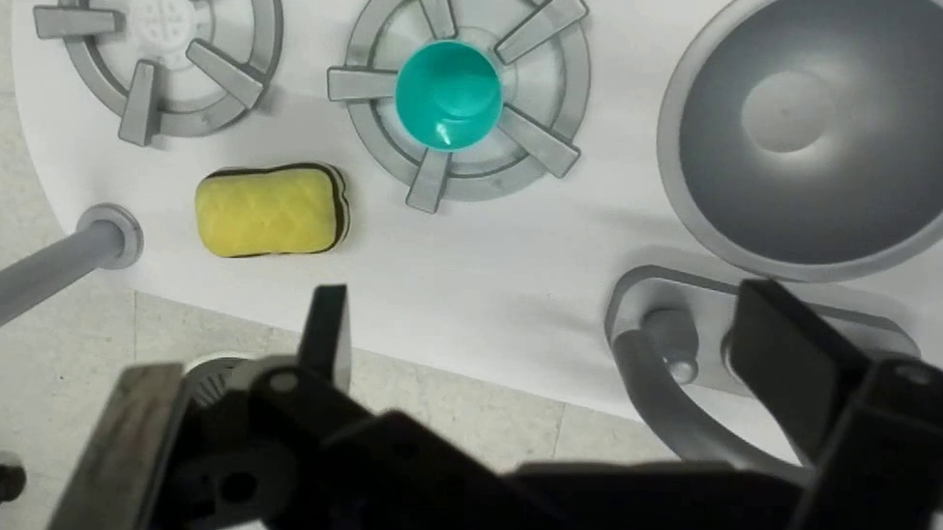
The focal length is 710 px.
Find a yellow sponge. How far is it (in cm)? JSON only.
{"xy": [266, 211], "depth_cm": 43.0}
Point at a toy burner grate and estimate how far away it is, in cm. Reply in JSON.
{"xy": [544, 23], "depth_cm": 38.7}
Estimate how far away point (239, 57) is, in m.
0.43
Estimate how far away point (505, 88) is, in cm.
40.9
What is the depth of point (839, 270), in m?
0.39
